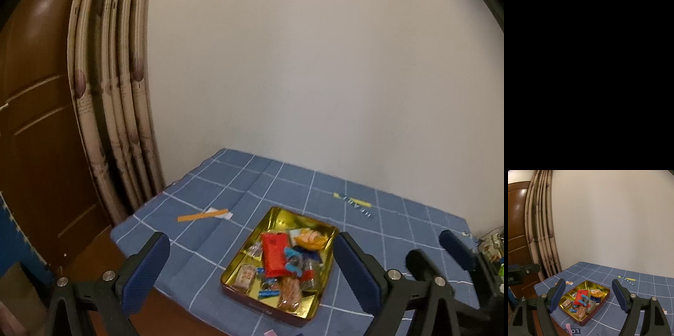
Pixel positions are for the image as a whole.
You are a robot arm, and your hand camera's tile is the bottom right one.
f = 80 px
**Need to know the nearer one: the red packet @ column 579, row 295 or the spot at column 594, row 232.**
red packet @ column 579, row 295

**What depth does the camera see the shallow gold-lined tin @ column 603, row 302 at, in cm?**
31

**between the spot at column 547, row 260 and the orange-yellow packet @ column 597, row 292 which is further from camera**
spot at column 547, row 260

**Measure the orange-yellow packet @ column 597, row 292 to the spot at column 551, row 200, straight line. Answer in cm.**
140

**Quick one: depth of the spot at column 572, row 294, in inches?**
15

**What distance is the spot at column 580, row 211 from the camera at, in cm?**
73

